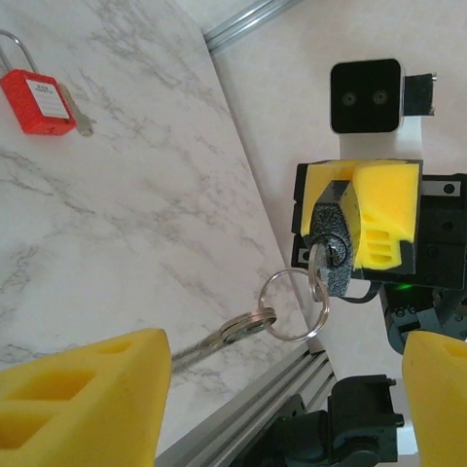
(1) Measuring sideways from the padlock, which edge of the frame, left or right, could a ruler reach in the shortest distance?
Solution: Left
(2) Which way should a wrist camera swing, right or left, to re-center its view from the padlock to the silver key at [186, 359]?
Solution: Right
